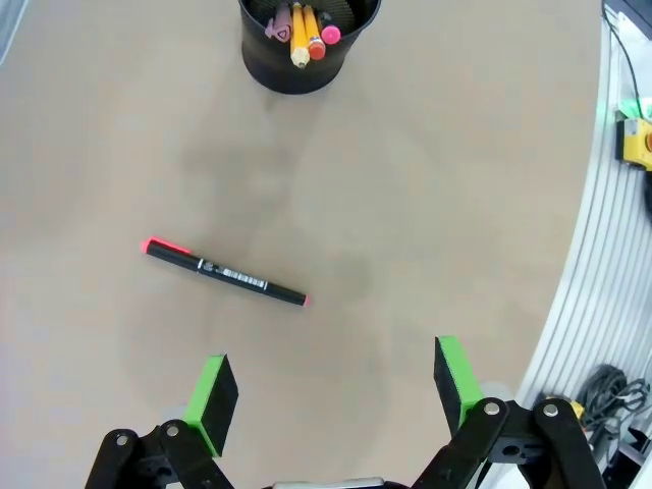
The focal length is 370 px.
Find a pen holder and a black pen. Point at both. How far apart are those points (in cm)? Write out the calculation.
Pen holder: pixel (266, 56), depth ≈ 20.5 cm
Black pen: pixel (155, 247), depth ≈ 26.0 cm
Difference across the image ≈ 14.9 cm
Depth difference = 26.0 - 20.5 = 5.5 cm
Straight-line distance = √(difference across the image² + depth difference²) = √(14.9² + 5.5²) = 15.9 cm
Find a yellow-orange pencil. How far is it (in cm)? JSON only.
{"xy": [300, 55], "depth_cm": 13.9}
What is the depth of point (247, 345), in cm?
29.1
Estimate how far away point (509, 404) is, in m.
0.096
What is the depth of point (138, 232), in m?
0.264
